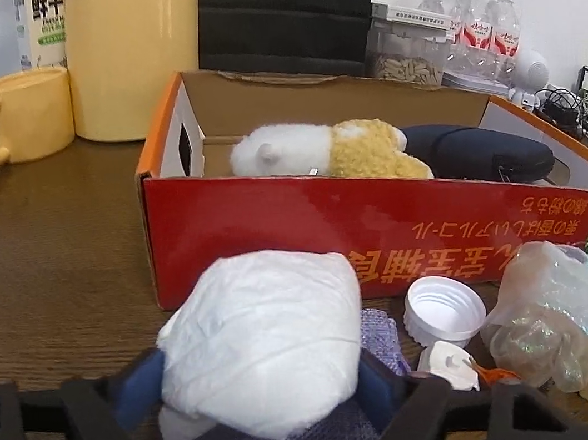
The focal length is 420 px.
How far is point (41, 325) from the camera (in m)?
0.18
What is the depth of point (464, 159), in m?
0.24
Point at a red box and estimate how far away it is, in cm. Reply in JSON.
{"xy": [400, 229], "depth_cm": 17.7}
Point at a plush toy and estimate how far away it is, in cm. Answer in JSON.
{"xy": [350, 149], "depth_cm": 24.5}
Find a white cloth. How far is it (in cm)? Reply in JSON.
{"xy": [261, 347], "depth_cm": 12.0}
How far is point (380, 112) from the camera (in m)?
0.37
